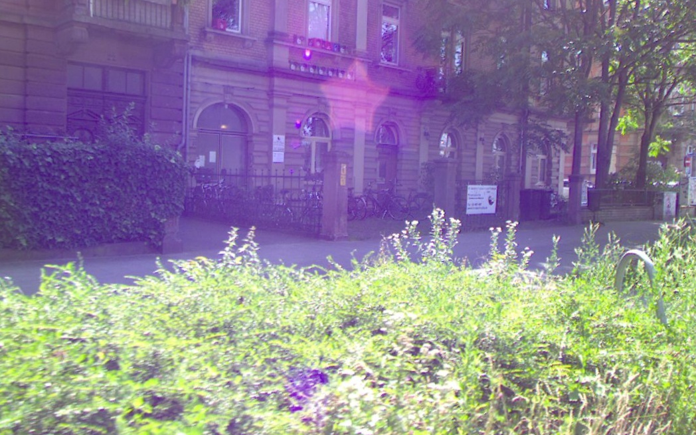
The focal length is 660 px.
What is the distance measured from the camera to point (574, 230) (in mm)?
18023

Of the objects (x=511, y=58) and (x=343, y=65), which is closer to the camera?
(x=511, y=58)

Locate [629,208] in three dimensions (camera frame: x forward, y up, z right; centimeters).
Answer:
(2352, 31, 951)

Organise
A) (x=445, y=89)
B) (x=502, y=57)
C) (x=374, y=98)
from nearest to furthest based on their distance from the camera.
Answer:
(x=502, y=57) < (x=374, y=98) < (x=445, y=89)

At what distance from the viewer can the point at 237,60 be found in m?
18.4

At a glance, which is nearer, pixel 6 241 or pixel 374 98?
pixel 6 241

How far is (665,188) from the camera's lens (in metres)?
25.6

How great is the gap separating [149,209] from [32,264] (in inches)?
82.8

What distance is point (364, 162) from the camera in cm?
2261

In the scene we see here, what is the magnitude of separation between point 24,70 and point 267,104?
23.4 feet

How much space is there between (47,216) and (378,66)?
1570cm

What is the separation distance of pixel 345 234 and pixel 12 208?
6508 millimetres

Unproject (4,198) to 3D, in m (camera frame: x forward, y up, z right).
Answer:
(8.55, 0.24, -4.66)

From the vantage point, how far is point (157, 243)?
10331 millimetres

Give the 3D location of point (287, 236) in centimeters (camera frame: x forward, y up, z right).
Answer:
(1335, -37, -124)

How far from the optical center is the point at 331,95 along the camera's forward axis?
21067 millimetres

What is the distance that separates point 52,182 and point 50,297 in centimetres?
287

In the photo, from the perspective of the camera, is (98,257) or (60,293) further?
(98,257)

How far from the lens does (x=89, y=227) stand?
9.50 meters

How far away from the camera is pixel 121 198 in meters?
9.84

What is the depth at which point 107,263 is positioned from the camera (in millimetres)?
8915

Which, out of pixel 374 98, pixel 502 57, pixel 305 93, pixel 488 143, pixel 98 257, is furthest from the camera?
pixel 488 143

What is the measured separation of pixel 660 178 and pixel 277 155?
15053mm
